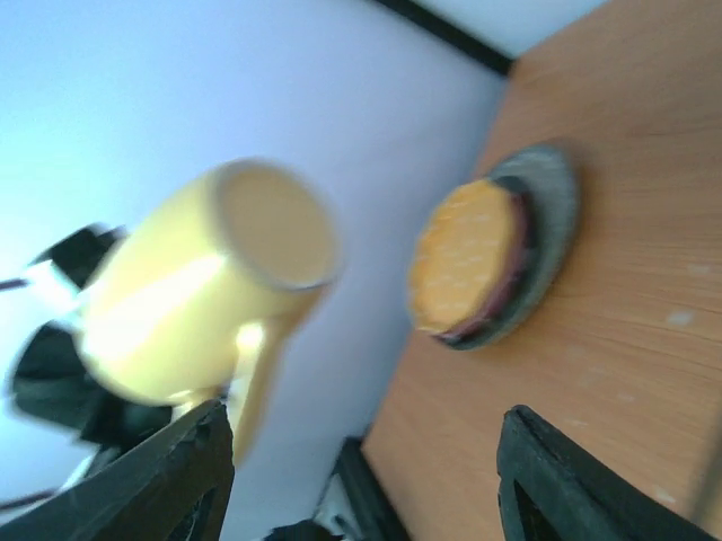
the maroon plate at x=510, y=291 to the grey plate at x=558, y=203 straight line (inches): 4.4
line length point x=477, y=191 to the orange-yellow plate at x=465, y=263 (inches): 3.7
nearest pick (the maroon plate at x=510, y=291, point x=94, y=211): maroon plate at x=510, y=291
point x=197, y=347 camera range (inches): 6.5
